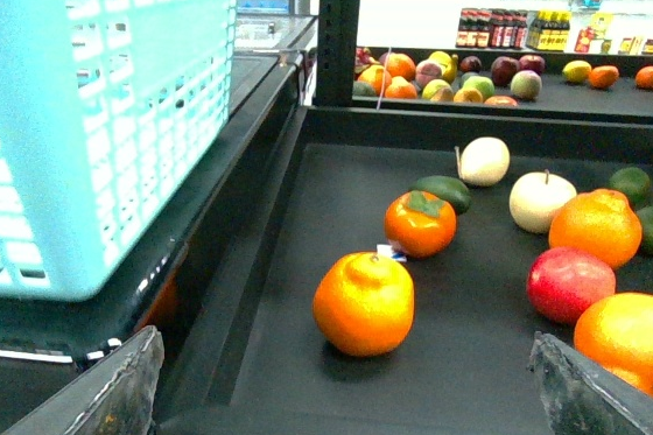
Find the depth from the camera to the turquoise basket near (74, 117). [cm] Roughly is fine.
The turquoise basket near (74, 117) lies at roughly 19 cm from the camera.
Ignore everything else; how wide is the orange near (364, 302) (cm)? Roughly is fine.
Edge to edge, the orange near (364, 302) spans 10 cm.
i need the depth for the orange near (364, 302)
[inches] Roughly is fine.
The orange near (364, 302) sits 16 in from the camera.
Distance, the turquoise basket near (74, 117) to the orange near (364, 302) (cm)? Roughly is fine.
From the turquoise basket near (74, 117) to the orange near (364, 302) it is 29 cm.
